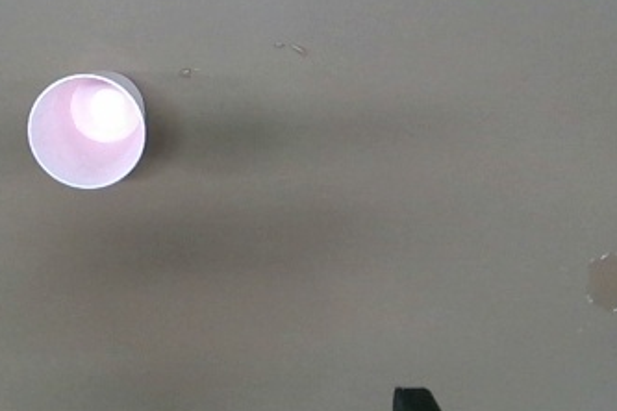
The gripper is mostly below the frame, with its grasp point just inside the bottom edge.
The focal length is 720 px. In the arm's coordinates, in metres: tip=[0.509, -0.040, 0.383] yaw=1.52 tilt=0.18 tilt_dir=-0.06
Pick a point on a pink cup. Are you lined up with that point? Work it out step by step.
Pink cup: pixel (89, 130)
Spot straight below the gripper: (216, 79)
Gap right in the picture ≈ -0.097 m
Gap up in the picture ≈ -0.037 m
Picture right, in the arm's axes = (cos(yaw), sin(yaw)) = (cos(1.52), sin(1.52)) = (0.051, 0.999)
Picture up, in the arm's axes = (-sin(yaw), cos(yaw)) = (-0.999, 0.051)
Move = gap right × picture right + gap up × picture up = -0.097 × (0.051, 0.999) + (-0.037) × (-0.999, 0.051) = (0.032, -0.099) m
Goal = tip + move = (0.509, -0.040) + (0.032, -0.099) = (0.541, -0.139) m
Distance to move = √(0.032² + (-0.099)²) = 0.104 m
Lined up (within 0.02 m)? 0.104 ≥ 0.02, so no
